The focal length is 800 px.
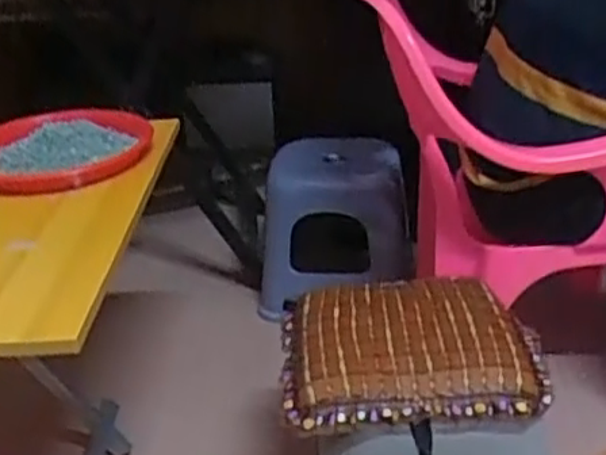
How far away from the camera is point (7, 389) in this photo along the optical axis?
1.225m

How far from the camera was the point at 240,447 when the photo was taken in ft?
4.259

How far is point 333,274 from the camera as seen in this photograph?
1.573 m

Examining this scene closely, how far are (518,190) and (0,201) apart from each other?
2.327ft

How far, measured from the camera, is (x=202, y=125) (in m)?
1.912

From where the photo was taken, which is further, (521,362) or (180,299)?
(180,299)

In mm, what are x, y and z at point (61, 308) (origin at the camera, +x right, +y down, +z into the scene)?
(-342, 114, 1140)

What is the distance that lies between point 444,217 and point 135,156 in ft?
1.699

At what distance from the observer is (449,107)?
98.2 centimetres

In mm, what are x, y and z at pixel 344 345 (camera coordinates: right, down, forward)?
(49, 141, 951)

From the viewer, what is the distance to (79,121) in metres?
1.106

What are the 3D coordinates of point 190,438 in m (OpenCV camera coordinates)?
(-0.183, 0.340, 1.299)

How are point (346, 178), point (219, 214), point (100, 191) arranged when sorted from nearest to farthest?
point (100, 191) < point (346, 178) < point (219, 214)

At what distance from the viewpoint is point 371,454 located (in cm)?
91.9

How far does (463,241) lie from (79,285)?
0.602 meters

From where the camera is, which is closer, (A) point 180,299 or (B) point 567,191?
(B) point 567,191

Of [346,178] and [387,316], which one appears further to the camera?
[346,178]

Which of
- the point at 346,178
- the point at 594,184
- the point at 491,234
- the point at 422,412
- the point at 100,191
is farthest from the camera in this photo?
the point at 346,178

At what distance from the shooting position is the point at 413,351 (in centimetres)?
93.8

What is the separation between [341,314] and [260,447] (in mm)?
401

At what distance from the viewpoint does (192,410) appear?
4.392 feet

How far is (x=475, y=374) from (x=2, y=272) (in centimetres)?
64.7

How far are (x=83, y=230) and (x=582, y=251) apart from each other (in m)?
0.709
